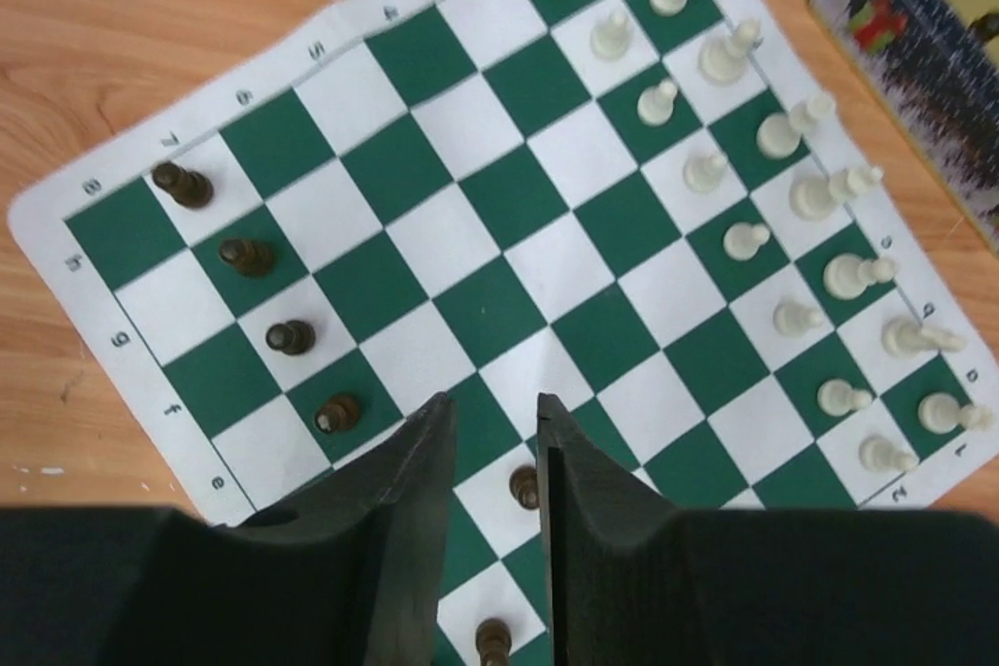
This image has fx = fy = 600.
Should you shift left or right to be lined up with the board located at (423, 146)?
Left

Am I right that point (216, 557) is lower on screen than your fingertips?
Yep

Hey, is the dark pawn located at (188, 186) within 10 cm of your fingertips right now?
Nope

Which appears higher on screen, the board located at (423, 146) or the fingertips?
The board located at (423, 146)

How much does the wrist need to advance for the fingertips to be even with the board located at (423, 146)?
Around 15.0 cm

